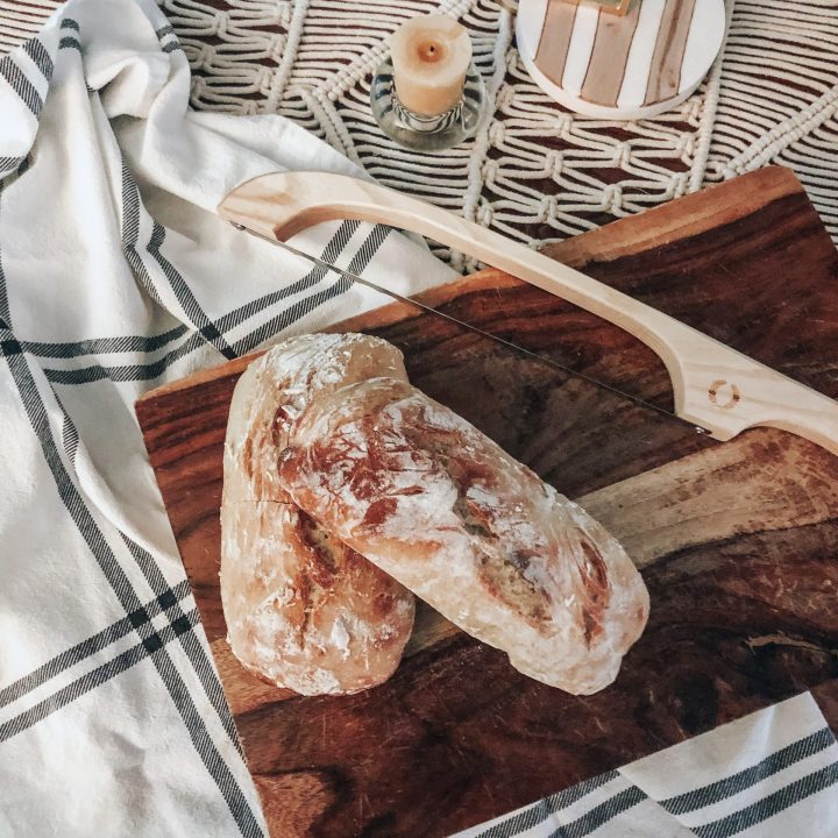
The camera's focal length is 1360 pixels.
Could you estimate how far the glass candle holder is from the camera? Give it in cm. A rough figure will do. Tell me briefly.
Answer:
Around 81 centimeters.
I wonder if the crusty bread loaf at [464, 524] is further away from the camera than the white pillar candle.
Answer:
no
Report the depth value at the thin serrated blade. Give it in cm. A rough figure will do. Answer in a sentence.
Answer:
I'd say 75 centimeters.
